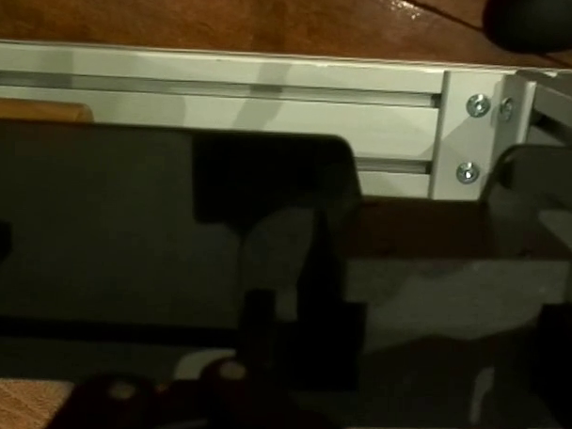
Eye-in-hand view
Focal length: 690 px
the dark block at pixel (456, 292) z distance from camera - 155 millimeters.
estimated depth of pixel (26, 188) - 192 millimeters.
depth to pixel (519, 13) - 421 millimeters.
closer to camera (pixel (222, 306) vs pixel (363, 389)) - Pixel (363, 389).
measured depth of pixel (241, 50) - 443 millimeters.
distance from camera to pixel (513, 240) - 165 millimeters.
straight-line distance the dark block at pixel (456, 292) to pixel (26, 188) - 120 millimeters.
